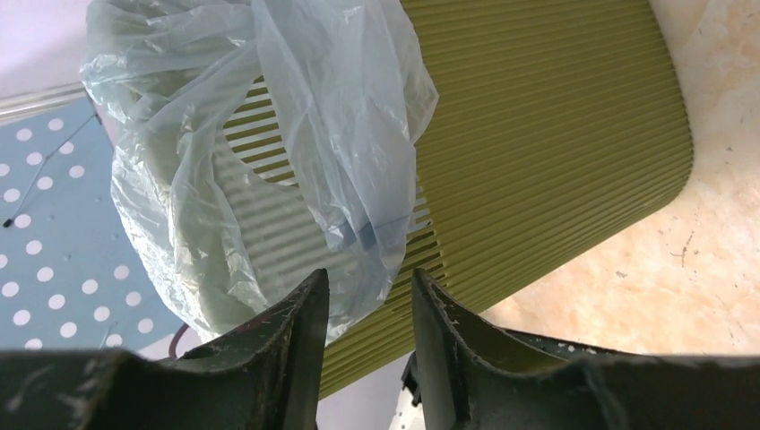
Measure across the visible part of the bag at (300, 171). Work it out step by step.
Real size ~ 12.1 cm
Edges: (113, 171), (415, 171)
Size in pixels = 415 - 113 = 302 px
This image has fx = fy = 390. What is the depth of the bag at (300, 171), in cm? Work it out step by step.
Distance from the camera = focal length * real size / size in pixels = 390 * 12.1 / 302 = 15.6 cm
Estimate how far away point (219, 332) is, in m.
0.151
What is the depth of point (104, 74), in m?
0.145
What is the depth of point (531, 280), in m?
0.225
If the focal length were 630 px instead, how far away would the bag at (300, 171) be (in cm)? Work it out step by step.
Distance from the camera = focal length * real size / size in pixels = 630 * 12.1 / 302 = 25.2 cm
